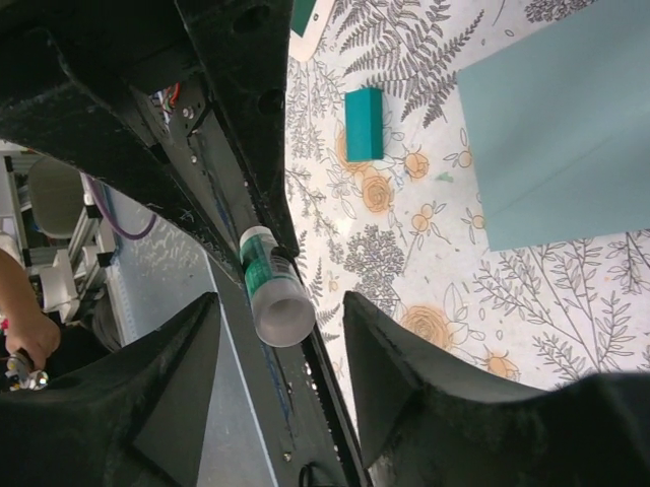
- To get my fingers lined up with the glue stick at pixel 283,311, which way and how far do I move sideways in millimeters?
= 1 right
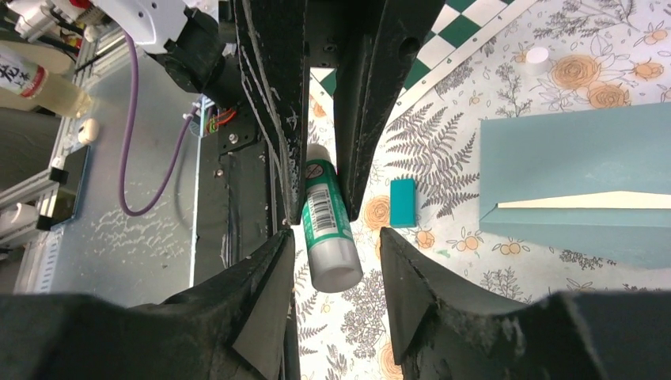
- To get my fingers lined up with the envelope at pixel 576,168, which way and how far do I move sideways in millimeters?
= 214 right
